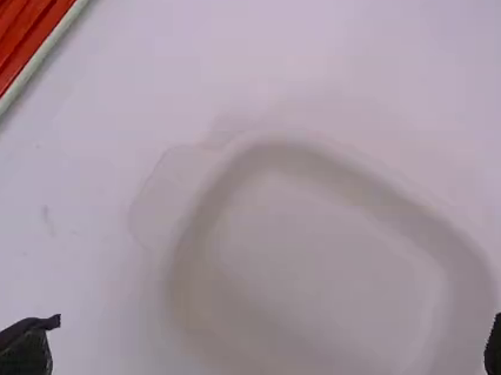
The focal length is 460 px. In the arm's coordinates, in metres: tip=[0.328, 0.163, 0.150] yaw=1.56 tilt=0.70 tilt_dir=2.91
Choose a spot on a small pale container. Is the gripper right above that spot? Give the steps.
Small pale container: pixel (328, 275)
Going straight down, the gripper lands at: (219, 301)
Error right in the picture ≈ 0.067 m
Error up in the picture ≈ 0.015 m
Picture right, in the arm's axes = (cos(yaw), sin(yaw)) = (cos(1.56), sin(1.56)) = (0.011, 1.000)
Picture up, in the arm's axes = (-sin(yaw), cos(yaw)) = (-1.000, 0.011)
Move = error right × picture right + error up × picture up = 0.067 × (0.011, 1.000) + 0.015 × (-1.000, 0.011) = (-0.014, 0.067) m
Goal = tip + move = (0.328, 0.163) + (-0.014, 0.067) = (0.314, 0.230) m
Distance to move = √((-0.014)² + 0.067²) = 0.068 m
Lined up (within 0.02 m)? 0.068 ≥ 0.02, so no
